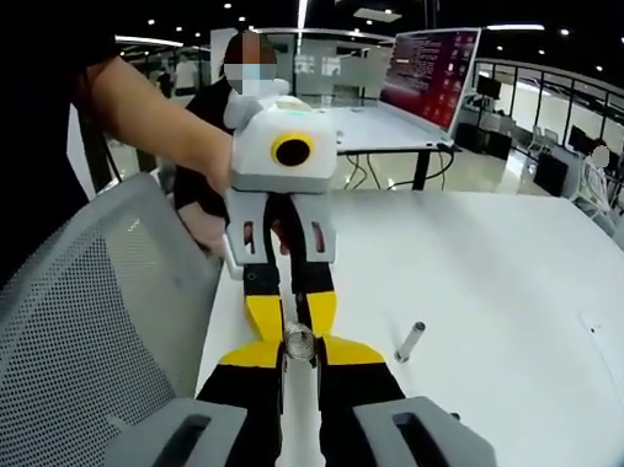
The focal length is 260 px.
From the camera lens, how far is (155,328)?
0.210 m

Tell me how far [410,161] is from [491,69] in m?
4.151

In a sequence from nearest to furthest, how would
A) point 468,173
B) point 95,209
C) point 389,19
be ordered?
1. point 95,209
2. point 468,173
3. point 389,19

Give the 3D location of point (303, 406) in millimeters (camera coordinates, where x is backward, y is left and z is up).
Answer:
(-202, 5, -159)

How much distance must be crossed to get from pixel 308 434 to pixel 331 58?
614.2 cm

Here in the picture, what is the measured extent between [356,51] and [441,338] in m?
6.090

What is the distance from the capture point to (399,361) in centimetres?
24.2

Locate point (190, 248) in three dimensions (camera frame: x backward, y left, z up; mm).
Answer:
(-308, 155, -20)

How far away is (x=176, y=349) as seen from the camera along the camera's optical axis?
8.88 inches

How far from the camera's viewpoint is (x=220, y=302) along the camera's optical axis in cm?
30.1

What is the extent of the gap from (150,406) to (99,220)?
0.178 metres

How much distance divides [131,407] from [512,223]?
0.740m

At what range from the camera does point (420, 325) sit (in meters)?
0.216

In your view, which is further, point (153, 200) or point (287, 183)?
point (153, 200)

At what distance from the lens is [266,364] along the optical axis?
3.34 inches

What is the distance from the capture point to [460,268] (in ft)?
1.202

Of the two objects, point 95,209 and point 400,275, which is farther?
point 400,275

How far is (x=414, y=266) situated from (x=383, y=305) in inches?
3.88

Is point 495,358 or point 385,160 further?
point 385,160

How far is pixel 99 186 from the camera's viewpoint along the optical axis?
1.733 meters

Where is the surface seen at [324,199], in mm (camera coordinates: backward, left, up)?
(-205, -10, 27)

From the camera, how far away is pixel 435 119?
0.443 meters

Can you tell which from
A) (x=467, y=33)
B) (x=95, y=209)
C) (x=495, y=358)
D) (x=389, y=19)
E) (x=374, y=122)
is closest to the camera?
(x=95, y=209)
